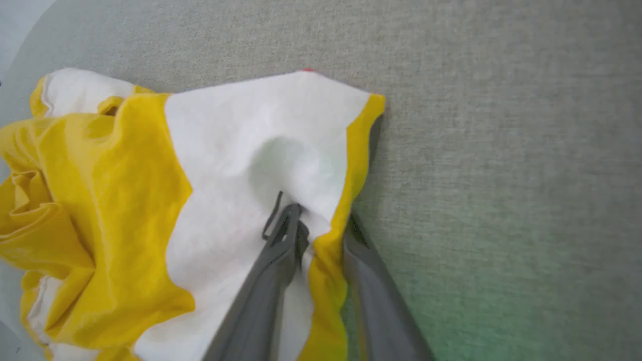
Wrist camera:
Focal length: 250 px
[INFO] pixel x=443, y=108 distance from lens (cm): 9.5
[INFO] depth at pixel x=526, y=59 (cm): 8.9
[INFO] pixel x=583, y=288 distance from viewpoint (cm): 7.2
